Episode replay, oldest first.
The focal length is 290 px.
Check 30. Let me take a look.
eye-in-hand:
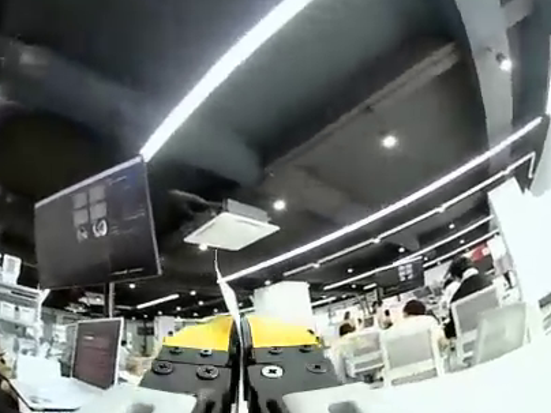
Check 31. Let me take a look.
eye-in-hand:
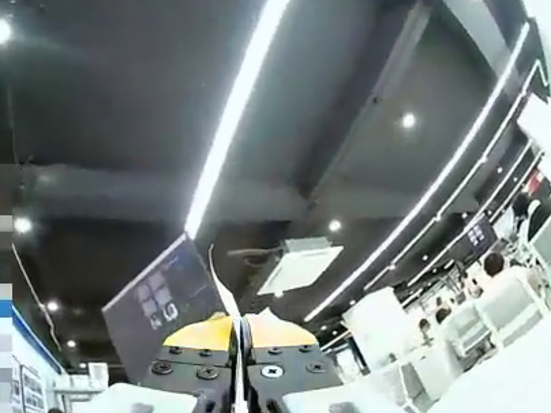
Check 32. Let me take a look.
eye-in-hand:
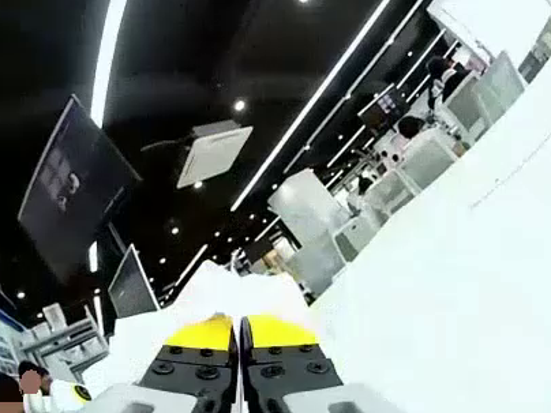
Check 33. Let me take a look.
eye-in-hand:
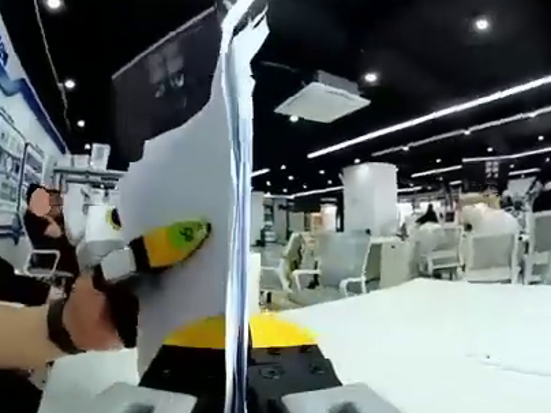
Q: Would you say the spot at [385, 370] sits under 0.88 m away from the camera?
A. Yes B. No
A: A.
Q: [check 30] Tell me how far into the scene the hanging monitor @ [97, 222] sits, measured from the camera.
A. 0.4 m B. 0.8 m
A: B.
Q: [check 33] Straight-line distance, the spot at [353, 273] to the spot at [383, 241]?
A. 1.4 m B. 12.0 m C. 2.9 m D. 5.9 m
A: A.
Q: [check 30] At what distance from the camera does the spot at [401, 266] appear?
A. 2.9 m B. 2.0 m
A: A.
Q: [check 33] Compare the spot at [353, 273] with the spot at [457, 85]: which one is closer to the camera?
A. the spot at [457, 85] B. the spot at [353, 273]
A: B.
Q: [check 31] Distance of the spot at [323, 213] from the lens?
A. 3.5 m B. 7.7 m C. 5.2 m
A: A.
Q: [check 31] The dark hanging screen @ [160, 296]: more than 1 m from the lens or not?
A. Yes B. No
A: B.
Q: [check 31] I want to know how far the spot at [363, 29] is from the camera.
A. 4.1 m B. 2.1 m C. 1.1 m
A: B.
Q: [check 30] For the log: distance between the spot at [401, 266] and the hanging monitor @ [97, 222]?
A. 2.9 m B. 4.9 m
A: A.
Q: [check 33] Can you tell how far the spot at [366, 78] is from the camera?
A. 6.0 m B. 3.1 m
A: B.
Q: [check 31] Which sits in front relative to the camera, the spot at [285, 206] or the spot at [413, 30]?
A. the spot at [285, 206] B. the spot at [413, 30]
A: B.
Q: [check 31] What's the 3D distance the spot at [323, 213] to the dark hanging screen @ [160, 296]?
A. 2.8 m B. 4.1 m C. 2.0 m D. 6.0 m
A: A.
